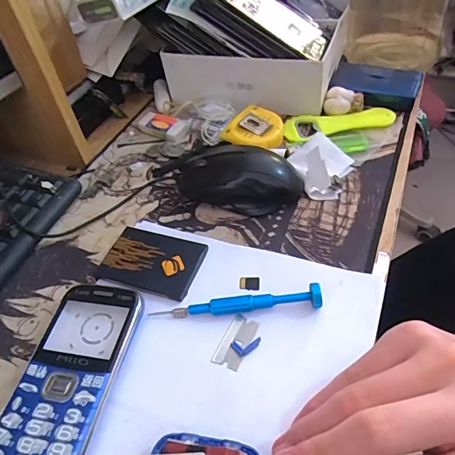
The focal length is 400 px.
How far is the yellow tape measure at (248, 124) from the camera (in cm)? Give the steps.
Edge pixels: (220, 132), (282, 141)
Physical size across the view: about 6.2 cm
Size in the image = sqrt((282 - 220)^2 + (141 - 132)^2) = 63 px
Depth = focal length * physical size / size in the image = 400 * 6.2 / 63 = 39.4 cm
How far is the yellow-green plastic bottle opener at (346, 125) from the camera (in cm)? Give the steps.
Edge pixels: (283, 133), (394, 112)
Physical size across the view: about 11.6 cm
Size in the image = sqrt((394 - 283)^2 + (133 - 112)^2) = 113 px
Depth = focal length * physical size / size in the image = 400 * 11.6 / 113 = 41.1 cm
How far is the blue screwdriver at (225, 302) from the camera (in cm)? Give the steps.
Edge pixels: (149, 313), (322, 302)
Physical size across the view: about 12.2 cm
Size in the image = sqrt((322 - 149)^2 + (313 - 302)^2) = 173 px
Depth = focal length * physical size / size in the image = 400 * 12.2 / 173 = 28.2 cm
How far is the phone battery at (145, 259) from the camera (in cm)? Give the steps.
Edge pixels: (108, 250), (195, 275)
Physical size across the view: about 7.2 cm
Size in the image = sqrt((195 - 108)^2 + (275 - 250)^2) = 91 px
Depth = focal length * physical size / size in the image = 400 * 7.2 / 91 = 31.6 cm
